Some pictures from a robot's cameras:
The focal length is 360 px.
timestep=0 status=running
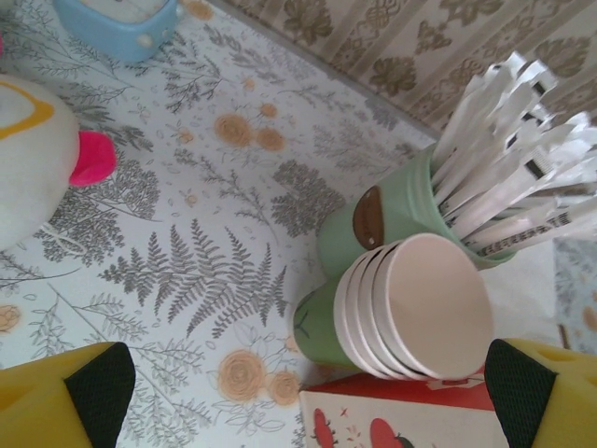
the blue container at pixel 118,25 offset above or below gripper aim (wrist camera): Up: 91 millimetres.
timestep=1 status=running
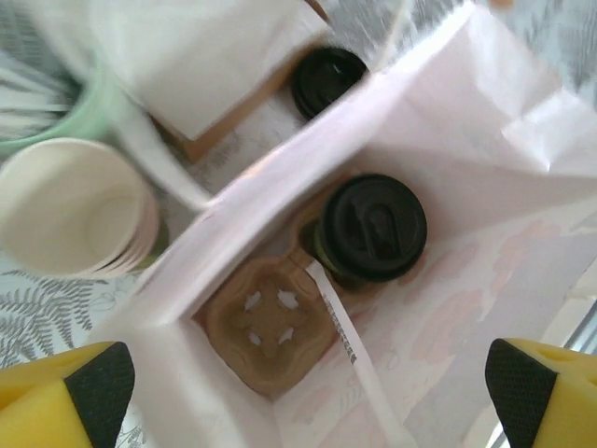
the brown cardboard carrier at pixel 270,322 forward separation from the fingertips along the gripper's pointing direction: 220 millimetres.
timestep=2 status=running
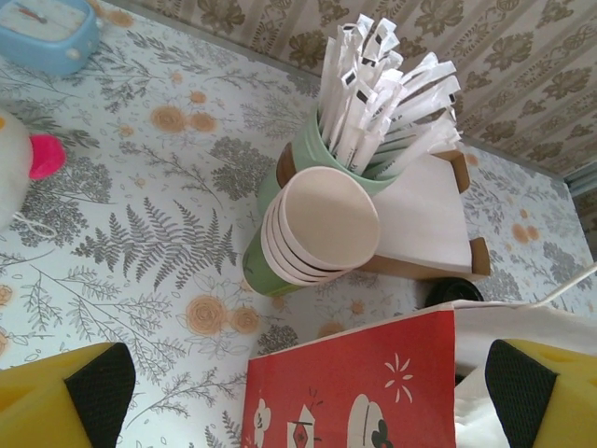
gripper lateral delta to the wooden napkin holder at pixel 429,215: Right: 174 millimetres.
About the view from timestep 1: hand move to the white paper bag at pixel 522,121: Right: 108 millimetres, up: 40 millimetres, forward: 114 millimetres.
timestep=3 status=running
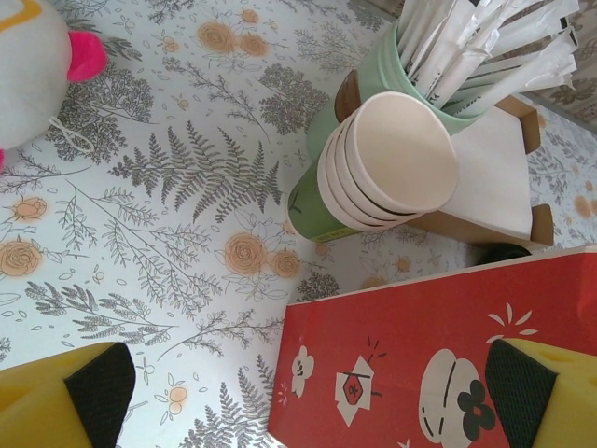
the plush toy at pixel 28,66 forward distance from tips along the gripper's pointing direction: 187 millimetres.
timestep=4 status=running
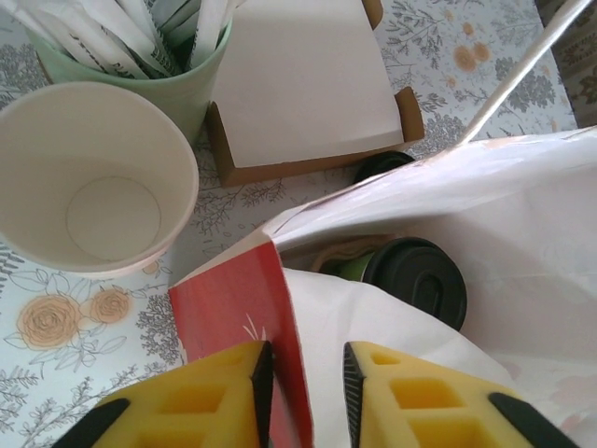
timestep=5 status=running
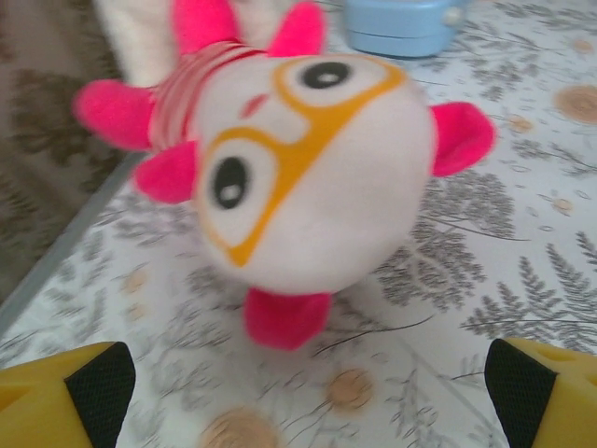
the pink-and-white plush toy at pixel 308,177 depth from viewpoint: 130 millimetres.
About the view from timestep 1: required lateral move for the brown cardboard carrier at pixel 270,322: Left.
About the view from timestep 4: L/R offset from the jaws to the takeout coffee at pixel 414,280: Right: 76 millimetres.
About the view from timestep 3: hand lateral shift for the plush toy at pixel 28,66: Left: 181 millimetres.
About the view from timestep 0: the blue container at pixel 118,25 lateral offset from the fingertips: Left: 161 millimetres.
